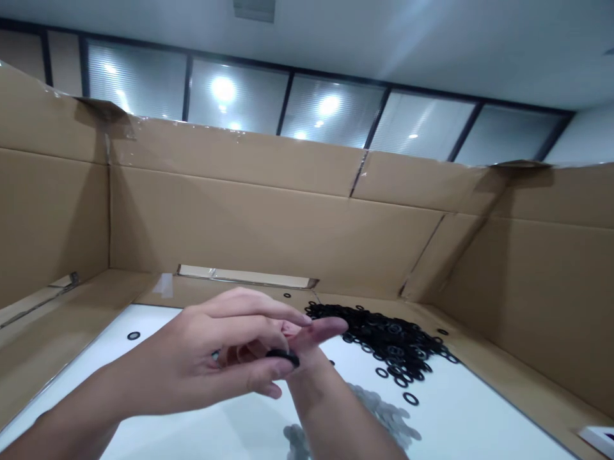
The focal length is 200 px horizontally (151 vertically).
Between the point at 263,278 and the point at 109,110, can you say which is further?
the point at 263,278

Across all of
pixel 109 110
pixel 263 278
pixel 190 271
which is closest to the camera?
pixel 109 110

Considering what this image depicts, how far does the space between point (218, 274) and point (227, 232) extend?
24.5 cm

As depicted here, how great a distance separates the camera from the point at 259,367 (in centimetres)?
12.5

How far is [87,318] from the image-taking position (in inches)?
13.33

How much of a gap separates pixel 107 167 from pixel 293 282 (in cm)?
79.2

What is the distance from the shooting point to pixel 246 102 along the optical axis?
2227 millimetres

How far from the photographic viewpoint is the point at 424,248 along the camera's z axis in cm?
80.6

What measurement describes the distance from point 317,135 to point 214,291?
9.720 ft

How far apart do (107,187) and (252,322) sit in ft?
2.288

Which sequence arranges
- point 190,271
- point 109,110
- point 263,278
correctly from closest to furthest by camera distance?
point 109,110
point 190,271
point 263,278

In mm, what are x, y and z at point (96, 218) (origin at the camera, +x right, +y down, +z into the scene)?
(-620, -49, 464)

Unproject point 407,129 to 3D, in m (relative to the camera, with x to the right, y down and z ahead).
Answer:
(1.448, -2.032, 3.649)

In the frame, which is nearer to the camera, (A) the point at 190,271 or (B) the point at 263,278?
(A) the point at 190,271

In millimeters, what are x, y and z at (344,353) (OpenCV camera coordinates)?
(84, 393, 508)

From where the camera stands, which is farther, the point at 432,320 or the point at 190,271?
the point at 432,320

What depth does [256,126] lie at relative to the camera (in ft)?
7.603

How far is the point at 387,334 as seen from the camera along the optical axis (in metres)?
0.571

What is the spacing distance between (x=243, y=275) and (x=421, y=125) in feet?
12.647

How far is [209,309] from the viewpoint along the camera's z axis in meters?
0.132

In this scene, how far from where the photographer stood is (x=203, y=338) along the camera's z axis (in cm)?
11.1

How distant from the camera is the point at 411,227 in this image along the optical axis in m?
0.767

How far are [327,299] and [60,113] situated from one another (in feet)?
3.167
